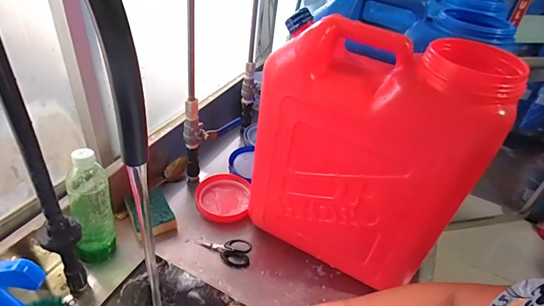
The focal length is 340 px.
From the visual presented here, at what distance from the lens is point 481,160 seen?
42.4 cm

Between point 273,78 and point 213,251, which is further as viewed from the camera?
point 213,251

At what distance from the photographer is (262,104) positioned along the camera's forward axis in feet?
1.709

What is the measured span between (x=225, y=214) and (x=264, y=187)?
0.147 m

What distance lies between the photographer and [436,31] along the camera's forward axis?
1.799 feet

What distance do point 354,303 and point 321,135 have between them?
0.717 ft

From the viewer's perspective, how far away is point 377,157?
45.6cm

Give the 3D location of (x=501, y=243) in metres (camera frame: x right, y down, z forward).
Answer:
(1.287, 0.506, 1.952)

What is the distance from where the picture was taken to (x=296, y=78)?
1.526ft

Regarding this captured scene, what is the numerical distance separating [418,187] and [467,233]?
5.933 ft

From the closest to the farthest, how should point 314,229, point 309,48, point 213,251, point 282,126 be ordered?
point 309,48 < point 282,126 < point 314,229 < point 213,251

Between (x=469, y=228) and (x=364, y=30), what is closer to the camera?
(x=364, y=30)

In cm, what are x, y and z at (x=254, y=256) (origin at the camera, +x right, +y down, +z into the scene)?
(-3.4, 19.4, 64.3)

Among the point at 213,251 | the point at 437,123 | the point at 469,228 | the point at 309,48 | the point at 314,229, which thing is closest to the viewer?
the point at 437,123

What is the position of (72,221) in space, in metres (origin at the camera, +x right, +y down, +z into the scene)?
(-0.280, 0.096, 0.479)

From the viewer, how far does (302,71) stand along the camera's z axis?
46.1cm

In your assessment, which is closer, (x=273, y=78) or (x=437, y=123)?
(x=437, y=123)

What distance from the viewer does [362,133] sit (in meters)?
0.449

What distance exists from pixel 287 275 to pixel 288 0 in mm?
944

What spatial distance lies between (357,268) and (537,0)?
224.4 cm

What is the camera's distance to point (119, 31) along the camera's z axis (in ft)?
0.681

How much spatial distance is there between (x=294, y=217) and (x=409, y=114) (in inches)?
10.56

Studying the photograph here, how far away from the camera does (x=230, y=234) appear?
68.6 cm
